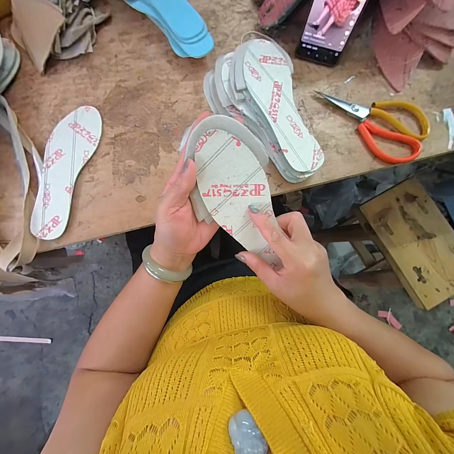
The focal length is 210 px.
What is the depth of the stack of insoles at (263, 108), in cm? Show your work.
Edges: (216, 60), (324, 160)
Physical size ≈ 23.9 cm
Apparent size = √((324 - 216)² + (160 - 60)²) = 147 px
Depth = focal length × physical size / apparent size = 210 × 23.9 / 147 = 34.1 cm
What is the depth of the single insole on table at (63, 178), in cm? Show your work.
Edges: (88, 106), (36, 238)
Physical size ≈ 23.0 cm
Apparent size = √((88 - 36)² + (238 - 106)²) = 142 px
Depth = focal length × physical size / apparent size = 210 × 23.0 / 142 = 34.0 cm
